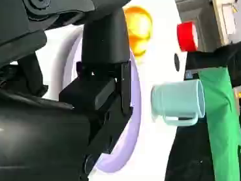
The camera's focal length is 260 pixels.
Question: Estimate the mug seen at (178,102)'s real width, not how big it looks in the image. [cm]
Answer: 10.7

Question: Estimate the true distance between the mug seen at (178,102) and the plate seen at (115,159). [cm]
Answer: 22.2

